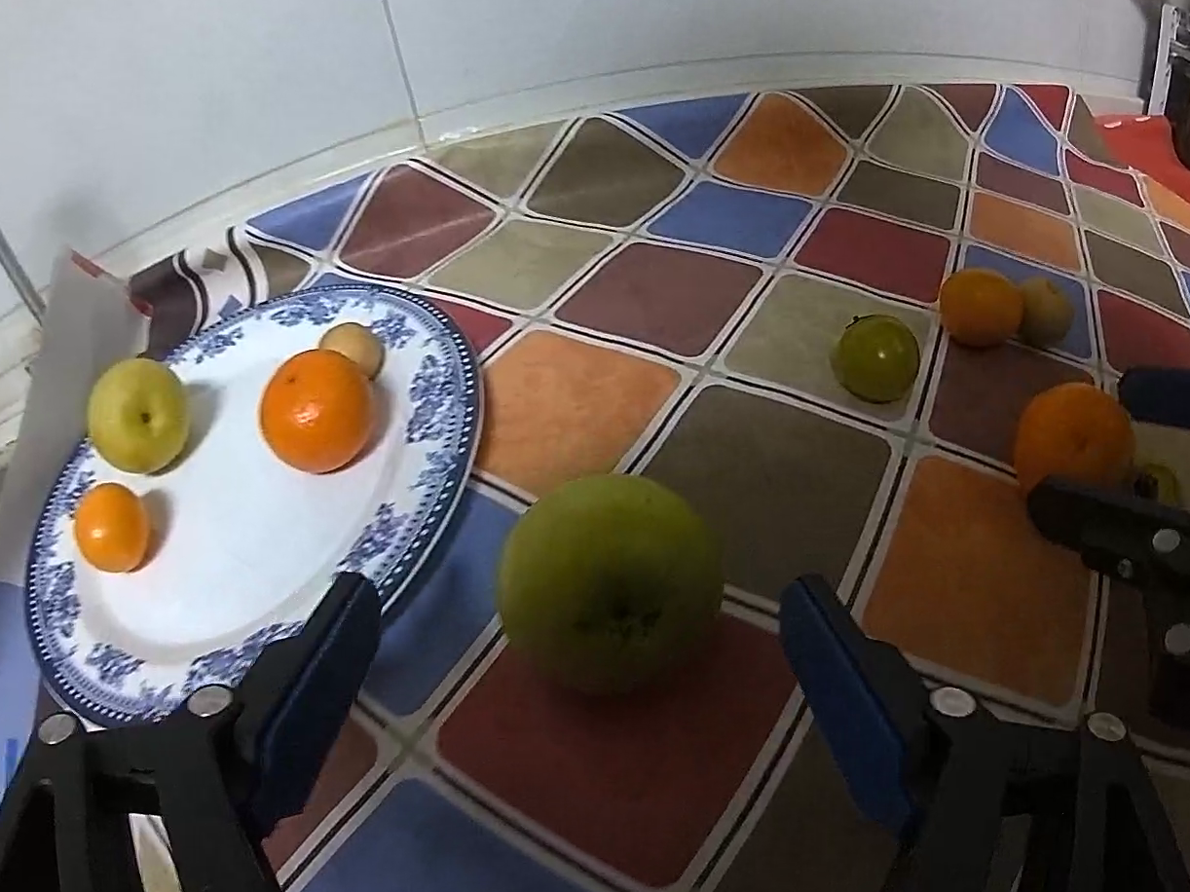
Question: To grasp the big green apple, what opening width is needed? Use inches. Leave out the unit.
Answer: 1.8

Question: Let me know the depth of the blue-patterned plate. Use inches. Leave out the unit.
Answer: 6.5

Question: What is the Euclidean distance between the yellow-green fruit at (x=136, y=415) and the big green apple at (x=609, y=583)? Use inches. Leave out the unit.
Answer: 7.9

